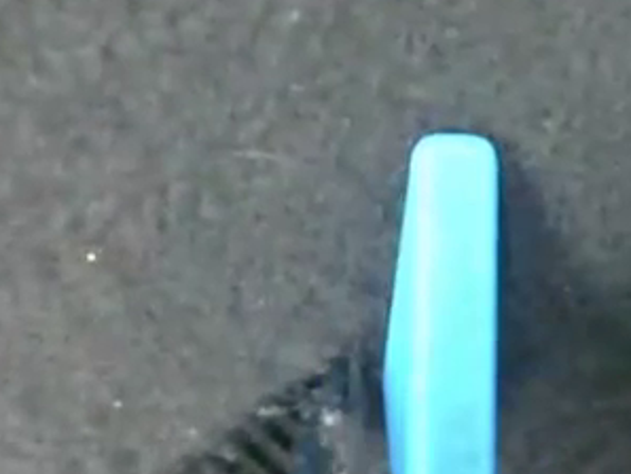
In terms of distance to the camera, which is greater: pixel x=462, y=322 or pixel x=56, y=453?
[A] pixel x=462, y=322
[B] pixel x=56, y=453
[B]
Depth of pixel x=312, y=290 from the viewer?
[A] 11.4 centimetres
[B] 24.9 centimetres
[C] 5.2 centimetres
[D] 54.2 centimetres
[A]
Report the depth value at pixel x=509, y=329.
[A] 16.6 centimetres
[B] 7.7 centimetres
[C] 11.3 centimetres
[C]
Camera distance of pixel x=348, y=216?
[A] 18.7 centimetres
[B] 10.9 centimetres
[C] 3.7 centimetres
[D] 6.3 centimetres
[B]
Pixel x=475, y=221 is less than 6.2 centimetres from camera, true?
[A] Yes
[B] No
[B]
